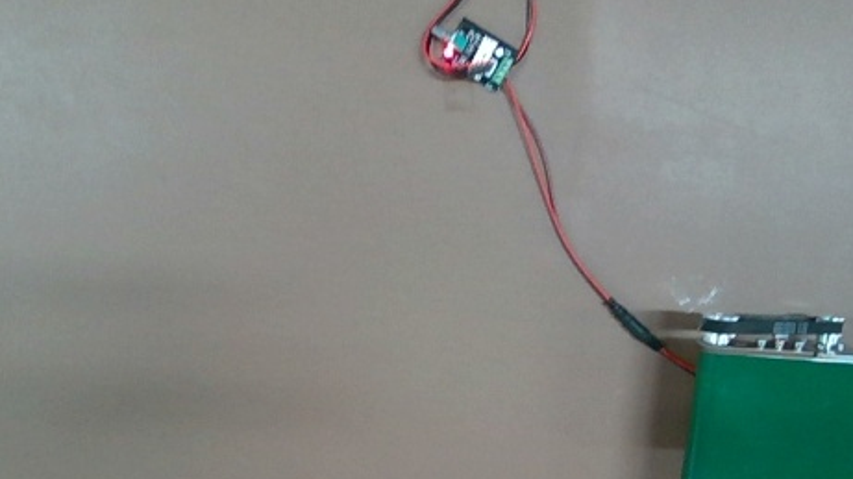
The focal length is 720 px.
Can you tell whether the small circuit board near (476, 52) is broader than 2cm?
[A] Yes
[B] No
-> A
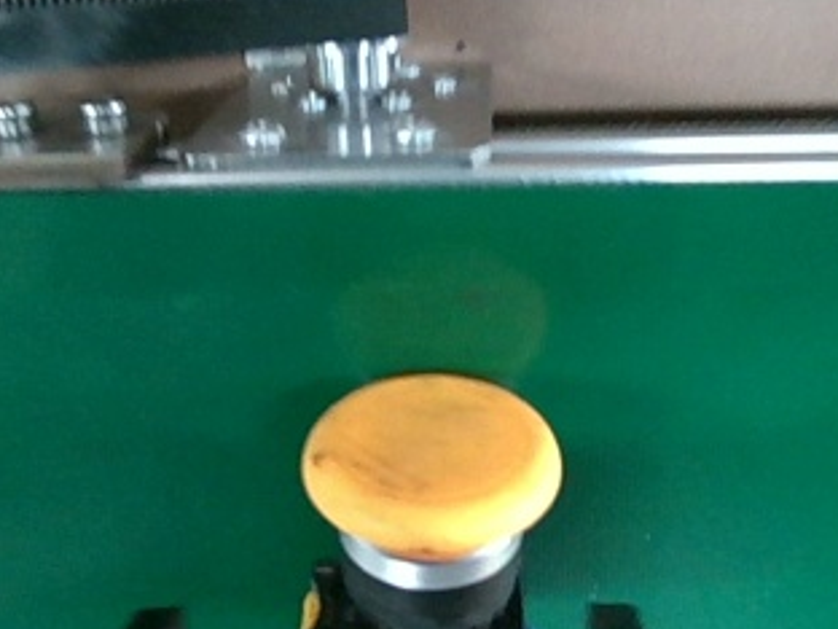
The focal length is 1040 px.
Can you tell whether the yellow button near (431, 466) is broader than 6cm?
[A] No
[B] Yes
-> A
